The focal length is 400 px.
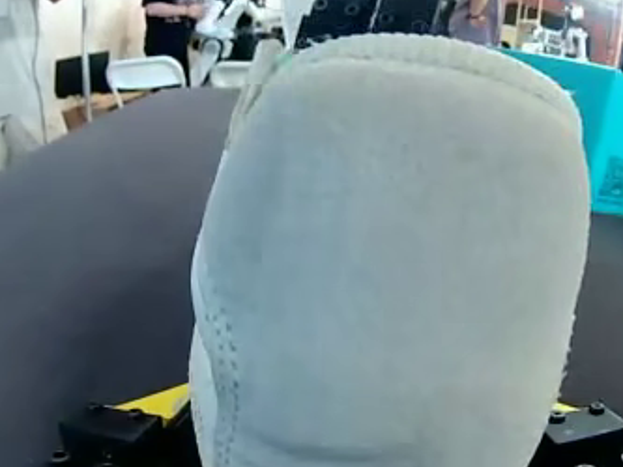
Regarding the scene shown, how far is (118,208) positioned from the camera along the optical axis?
281mm

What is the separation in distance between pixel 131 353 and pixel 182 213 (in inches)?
5.42

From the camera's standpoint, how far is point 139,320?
0.570ft

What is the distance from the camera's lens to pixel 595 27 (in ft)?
12.44

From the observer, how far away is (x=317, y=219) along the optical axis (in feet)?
0.17

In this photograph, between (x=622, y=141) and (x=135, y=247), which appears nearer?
(x=135, y=247)

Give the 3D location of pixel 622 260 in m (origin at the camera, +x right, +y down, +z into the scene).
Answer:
(0.239, 0.020, 0.235)

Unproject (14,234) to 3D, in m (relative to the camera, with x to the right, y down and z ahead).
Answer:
(-0.231, -0.001, 0.241)

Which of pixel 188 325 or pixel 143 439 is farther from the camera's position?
pixel 188 325

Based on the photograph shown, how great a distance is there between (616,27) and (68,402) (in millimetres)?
6326

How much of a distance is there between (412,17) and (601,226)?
289 mm

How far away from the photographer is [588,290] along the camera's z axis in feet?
0.67

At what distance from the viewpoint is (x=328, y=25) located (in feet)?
0.42

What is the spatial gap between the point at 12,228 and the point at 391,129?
1.048 ft

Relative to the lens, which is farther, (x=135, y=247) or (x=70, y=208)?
(x=70, y=208)

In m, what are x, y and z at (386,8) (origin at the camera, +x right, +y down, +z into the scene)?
(0.025, -0.080, 0.121)

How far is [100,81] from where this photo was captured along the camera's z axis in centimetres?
221.3

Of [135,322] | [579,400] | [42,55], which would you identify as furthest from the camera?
[42,55]

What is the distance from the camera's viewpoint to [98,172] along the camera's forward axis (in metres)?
0.35

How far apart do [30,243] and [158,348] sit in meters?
0.16

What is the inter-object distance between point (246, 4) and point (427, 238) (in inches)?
126.32

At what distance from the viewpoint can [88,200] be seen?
0.29 metres

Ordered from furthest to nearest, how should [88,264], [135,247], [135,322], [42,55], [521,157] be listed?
1. [42,55]
2. [135,247]
3. [88,264]
4. [135,322]
5. [521,157]
